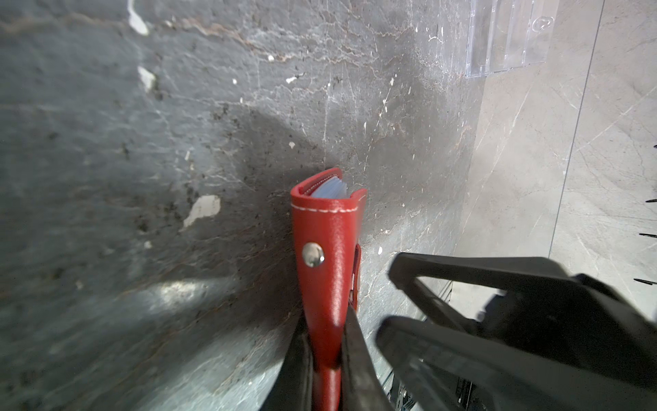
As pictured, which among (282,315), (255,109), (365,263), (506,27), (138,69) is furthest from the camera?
(506,27)

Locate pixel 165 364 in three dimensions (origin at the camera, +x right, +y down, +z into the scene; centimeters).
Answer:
(-5.4, 5.3, 7.7)

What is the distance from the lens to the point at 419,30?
197mm

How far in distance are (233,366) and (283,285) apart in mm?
36

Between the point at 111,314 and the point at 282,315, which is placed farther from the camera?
the point at 282,315

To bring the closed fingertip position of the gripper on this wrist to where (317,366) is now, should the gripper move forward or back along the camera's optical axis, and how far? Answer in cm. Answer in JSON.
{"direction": "back", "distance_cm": 2.2}

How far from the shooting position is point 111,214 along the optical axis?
6.1cm

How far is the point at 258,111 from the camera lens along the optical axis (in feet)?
0.294

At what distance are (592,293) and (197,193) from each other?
6.36 inches

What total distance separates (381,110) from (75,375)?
18.2 cm

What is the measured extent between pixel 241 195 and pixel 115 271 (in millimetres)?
41

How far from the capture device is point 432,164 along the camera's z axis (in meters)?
0.291

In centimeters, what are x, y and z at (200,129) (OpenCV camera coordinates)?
(-4.1, -2.0, 7.5)

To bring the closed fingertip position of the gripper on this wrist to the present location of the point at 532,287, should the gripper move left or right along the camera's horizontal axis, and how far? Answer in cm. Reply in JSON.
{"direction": "right", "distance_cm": 9.5}

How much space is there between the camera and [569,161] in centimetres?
49.9

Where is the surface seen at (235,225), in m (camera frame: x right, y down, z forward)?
(-0.036, 0.011, 0.089)

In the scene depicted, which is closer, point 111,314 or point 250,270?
point 111,314

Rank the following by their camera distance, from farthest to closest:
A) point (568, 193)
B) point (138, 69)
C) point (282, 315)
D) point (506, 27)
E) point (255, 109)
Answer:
point (568, 193)
point (506, 27)
point (282, 315)
point (255, 109)
point (138, 69)

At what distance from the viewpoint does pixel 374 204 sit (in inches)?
7.14

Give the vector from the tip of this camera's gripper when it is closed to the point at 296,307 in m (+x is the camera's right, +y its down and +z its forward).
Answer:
(-0.016, 0.007, 0.031)

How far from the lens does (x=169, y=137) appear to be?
6.8cm

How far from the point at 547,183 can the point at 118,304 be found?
721mm

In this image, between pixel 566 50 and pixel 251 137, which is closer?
pixel 251 137

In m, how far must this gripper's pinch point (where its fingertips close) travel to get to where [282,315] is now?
0.033

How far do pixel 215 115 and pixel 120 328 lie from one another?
0.066 metres

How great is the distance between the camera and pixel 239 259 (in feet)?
0.304

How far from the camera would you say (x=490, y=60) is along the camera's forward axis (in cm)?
36.3
